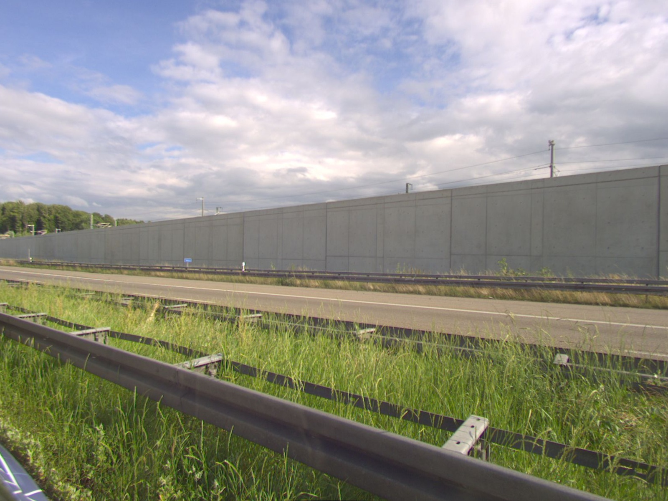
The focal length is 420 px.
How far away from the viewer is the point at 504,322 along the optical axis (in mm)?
10412

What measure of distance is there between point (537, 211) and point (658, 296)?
8.75 meters

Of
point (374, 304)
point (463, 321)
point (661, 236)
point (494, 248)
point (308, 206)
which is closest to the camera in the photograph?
point (463, 321)

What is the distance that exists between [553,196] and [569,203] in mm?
830

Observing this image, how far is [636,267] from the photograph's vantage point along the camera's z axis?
64.7ft

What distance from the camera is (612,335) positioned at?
872 centimetres

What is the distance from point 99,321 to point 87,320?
0.64ft

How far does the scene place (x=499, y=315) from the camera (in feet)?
39.1

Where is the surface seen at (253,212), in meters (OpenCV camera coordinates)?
(-7.21, -3.27, 37.20)

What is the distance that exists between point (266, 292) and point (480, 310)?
1096 cm

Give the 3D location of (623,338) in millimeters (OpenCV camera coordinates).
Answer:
(5801, 1712, 8422)

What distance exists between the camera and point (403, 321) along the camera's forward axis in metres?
10.5

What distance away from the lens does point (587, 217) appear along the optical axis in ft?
68.8

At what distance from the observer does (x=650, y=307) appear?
14191 mm

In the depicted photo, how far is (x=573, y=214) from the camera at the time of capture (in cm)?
2140

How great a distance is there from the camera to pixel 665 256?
19080mm

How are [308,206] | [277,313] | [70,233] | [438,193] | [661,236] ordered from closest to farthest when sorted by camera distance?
1. [277,313]
2. [661,236]
3. [438,193]
4. [308,206]
5. [70,233]

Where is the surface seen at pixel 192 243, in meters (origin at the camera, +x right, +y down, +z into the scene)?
(-14.75, -0.70, 43.27)

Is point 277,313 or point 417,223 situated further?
point 417,223

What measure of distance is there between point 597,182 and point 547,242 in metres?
3.63

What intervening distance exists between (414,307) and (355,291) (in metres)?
8.69

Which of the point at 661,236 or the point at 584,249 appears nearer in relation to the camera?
the point at 661,236

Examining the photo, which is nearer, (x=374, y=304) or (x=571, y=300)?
(x=374, y=304)
